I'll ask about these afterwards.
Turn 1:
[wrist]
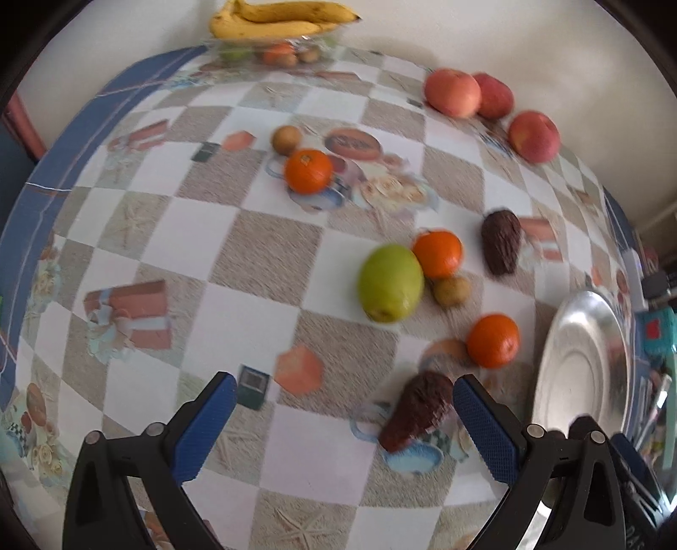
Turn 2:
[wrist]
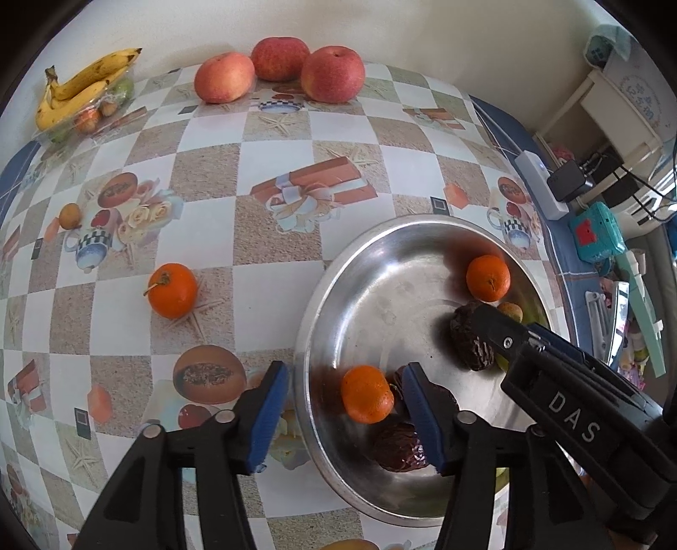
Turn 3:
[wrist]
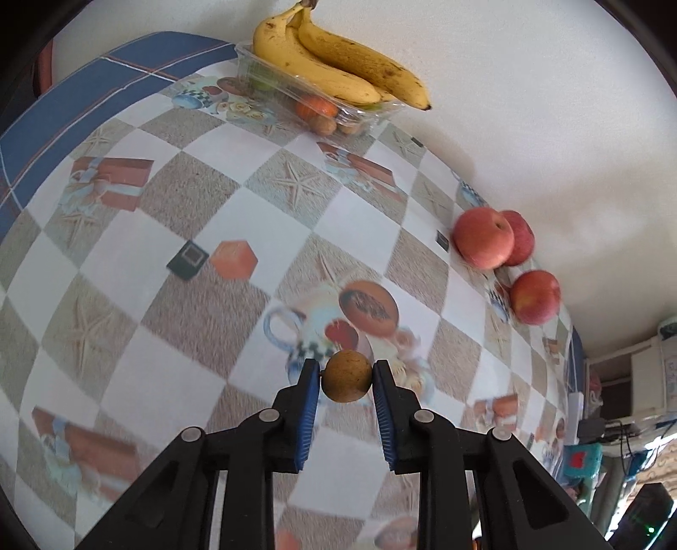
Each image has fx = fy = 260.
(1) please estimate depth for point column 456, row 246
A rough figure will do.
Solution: About 0.29 m
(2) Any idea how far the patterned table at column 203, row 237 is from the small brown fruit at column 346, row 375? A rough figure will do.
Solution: About 0.13 m
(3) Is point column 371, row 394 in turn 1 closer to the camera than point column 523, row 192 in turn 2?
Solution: Yes
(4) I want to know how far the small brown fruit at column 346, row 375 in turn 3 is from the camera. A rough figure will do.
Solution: About 0.11 m
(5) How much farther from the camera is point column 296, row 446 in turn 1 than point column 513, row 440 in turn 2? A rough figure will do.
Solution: 0.08 m
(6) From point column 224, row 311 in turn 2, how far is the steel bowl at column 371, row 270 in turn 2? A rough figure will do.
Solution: About 0.11 m
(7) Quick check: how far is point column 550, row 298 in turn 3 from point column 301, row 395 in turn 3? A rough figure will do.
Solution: About 0.35 m
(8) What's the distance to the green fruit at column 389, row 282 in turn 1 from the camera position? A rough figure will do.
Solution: About 0.14 m
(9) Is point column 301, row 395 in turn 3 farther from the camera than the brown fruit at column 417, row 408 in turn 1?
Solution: No
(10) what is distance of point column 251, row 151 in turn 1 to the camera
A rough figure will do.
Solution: About 0.20 m
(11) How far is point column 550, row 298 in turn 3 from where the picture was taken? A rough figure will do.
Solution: About 0.27 m
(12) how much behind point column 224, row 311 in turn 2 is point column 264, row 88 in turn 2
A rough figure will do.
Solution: About 0.08 m
